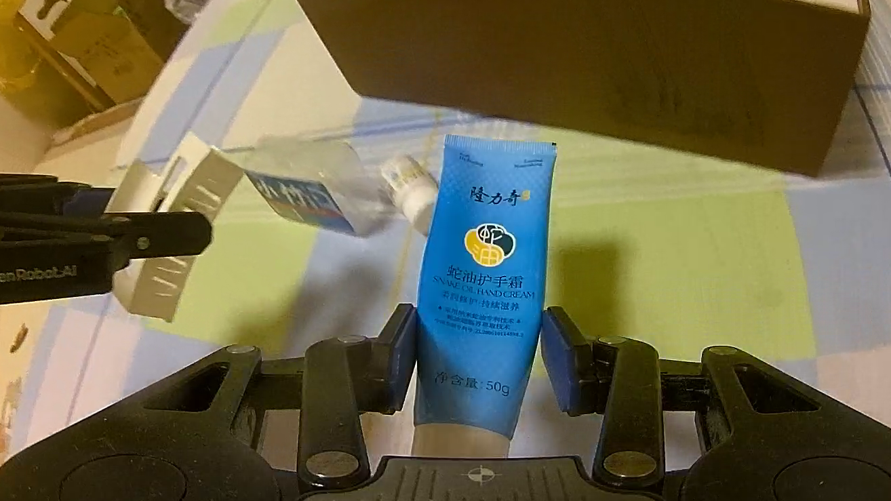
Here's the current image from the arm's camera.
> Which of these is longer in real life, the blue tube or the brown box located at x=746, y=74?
brown box
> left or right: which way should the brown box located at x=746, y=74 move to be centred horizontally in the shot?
left
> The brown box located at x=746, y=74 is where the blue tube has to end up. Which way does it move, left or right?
right
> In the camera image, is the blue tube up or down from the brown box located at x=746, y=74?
down
